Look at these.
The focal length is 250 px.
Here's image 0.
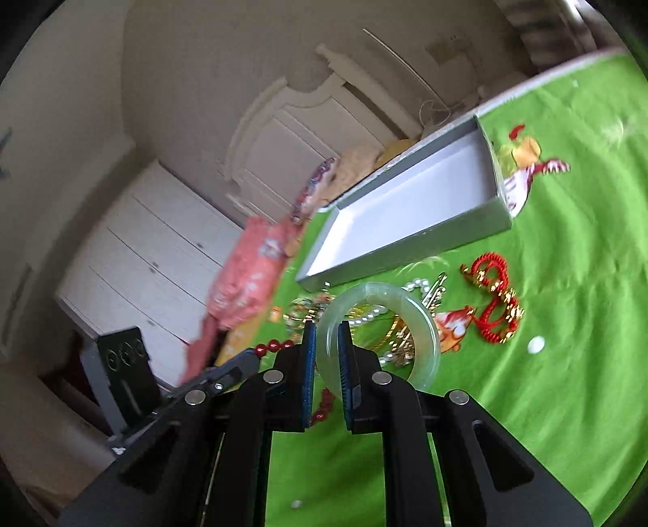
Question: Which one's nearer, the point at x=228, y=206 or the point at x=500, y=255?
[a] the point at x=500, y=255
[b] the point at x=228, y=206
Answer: a

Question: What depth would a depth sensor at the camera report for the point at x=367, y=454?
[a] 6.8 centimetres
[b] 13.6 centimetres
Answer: b

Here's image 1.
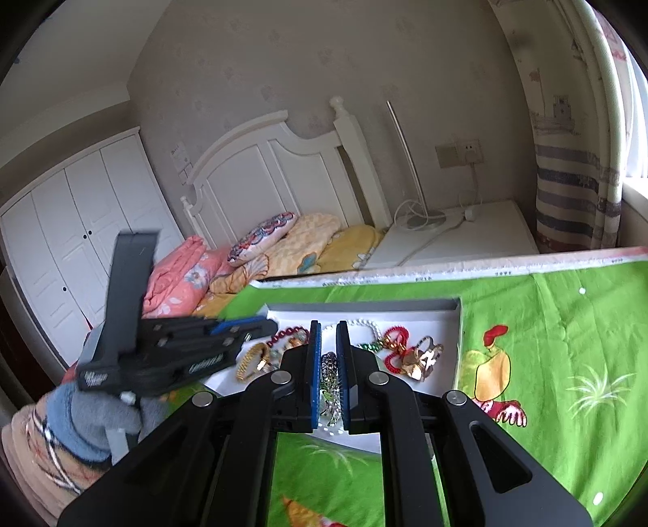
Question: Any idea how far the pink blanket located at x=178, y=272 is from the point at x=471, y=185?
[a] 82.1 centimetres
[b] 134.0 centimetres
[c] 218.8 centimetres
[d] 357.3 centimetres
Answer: b

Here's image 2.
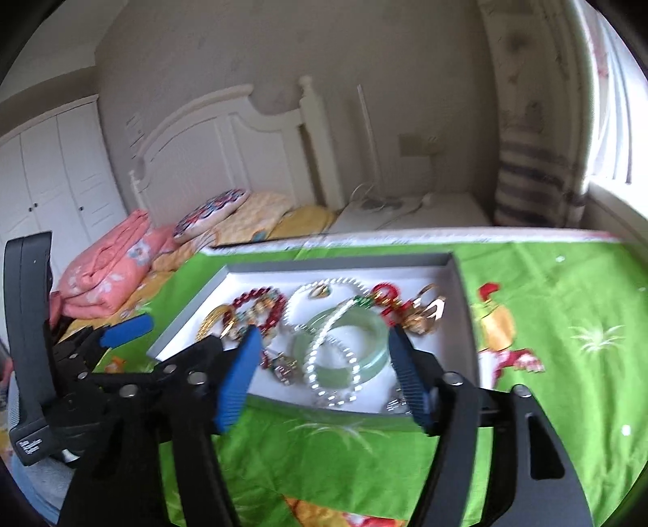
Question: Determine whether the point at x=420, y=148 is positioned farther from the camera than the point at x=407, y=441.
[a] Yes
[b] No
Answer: a

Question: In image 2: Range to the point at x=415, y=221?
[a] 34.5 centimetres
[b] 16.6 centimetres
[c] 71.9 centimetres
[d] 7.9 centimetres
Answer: c

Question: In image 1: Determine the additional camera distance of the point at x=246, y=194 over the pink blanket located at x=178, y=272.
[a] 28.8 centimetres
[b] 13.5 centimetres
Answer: a

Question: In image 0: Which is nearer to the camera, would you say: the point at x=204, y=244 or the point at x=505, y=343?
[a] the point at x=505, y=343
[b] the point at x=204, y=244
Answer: a

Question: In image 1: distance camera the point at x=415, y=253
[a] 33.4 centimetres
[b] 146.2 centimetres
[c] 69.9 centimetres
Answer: c

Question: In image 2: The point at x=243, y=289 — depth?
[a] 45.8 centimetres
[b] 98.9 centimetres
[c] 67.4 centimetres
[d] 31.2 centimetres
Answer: d

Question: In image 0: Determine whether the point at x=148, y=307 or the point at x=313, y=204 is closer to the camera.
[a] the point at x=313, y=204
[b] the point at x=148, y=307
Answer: a

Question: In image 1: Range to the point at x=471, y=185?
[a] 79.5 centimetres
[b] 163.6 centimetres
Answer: a

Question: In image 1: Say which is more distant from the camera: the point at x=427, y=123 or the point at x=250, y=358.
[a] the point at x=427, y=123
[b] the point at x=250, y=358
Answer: a

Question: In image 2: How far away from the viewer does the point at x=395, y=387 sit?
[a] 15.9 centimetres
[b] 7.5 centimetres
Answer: a

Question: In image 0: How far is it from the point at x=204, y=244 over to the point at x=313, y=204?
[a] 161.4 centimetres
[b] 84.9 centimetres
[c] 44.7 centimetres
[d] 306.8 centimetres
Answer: a

